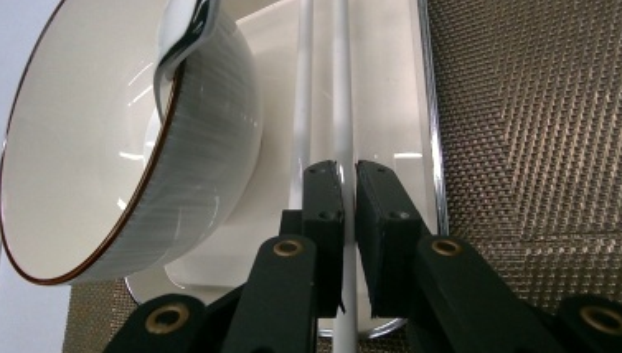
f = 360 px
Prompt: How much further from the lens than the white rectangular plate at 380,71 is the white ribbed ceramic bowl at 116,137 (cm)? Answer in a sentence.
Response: The white ribbed ceramic bowl at 116,137 is farther from the camera than the white rectangular plate at 380,71 by 3.8 cm.

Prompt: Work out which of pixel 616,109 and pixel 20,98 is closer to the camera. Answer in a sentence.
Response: Between pixel 20,98 and pixel 616,109, the nearer to the camera turns out to be pixel 616,109.

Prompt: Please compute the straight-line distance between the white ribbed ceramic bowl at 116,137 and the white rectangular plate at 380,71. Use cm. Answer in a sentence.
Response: Going straight from the white ribbed ceramic bowl at 116,137 to the white rectangular plate at 380,71 covers 12.8 cm.

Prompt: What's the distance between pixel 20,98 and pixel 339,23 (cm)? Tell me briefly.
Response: The distance separating pixel 20,98 and pixel 339,23 is roughly 13.7 cm.

